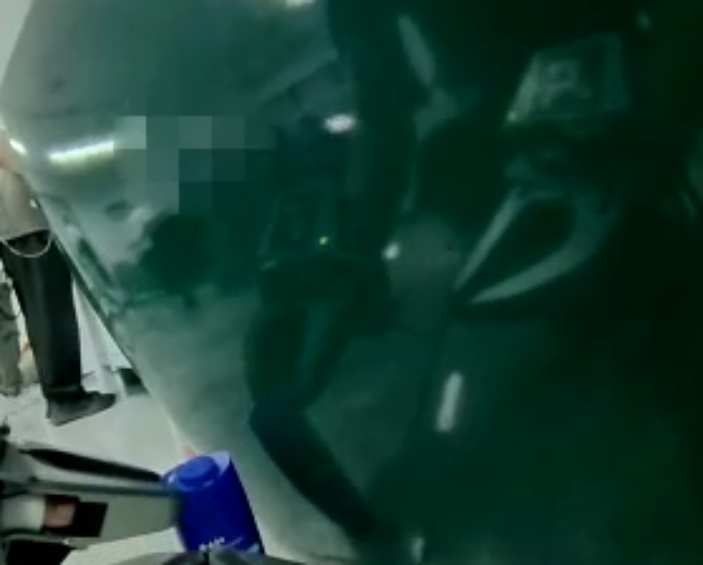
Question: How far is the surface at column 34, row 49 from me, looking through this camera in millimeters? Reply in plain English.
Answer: The photo places the surface at column 34, row 49 at a depth of 243 millimeters.

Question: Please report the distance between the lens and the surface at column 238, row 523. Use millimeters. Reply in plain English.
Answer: The estimated depth of the surface at column 238, row 523 from the camera is 194 millimeters.

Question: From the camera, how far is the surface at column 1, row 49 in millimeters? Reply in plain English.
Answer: Along the camera's viewing axis, the surface at column 1, row 49 is 2087 millimeters out.

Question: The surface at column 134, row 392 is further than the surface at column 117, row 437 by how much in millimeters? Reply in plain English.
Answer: The surface at column 134, row 392 sits deeper in the scene than the surface at column 117, row 437, by 533 millimeters.

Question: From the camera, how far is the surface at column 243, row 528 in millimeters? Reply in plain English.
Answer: The surface at column 243, row 528 appears at a camera distance of 195 millimeters.

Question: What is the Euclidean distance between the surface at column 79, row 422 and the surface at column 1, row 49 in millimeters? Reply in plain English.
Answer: A string stretched from the surface at column 79, row 422 to the surface at column 1, row 49 would measure 3240 millimeters.

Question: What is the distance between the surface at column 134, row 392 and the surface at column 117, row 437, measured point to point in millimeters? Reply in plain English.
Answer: A string stretched from the surface at column 134, row 392 to the surface at column 117, row 437 would measure 600 millimeters.

